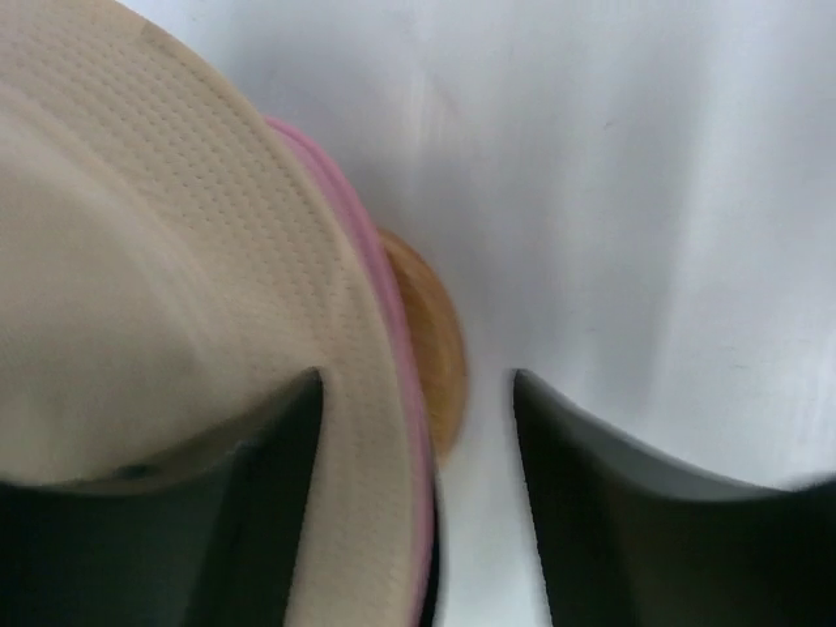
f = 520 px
Query: Give me the side offset to the spot at pixel column 436, row 354, measured from the fingertips. Answer in centimeters.
Result: 0.9 right
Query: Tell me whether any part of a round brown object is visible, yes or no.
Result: Yes, partly visible
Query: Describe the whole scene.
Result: A large beige, round-edged item with a woven-looking texture, possibly a hat, fills the left side, with a pink edge showing along its rim. Part of a round brown object peeks out from behind it against a pale, softly shadowed background. Two dark, blurry gripper fingers reach in from the bottom of the view.
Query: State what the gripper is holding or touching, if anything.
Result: No firm grip visible; a curved rim lies between its open fingers
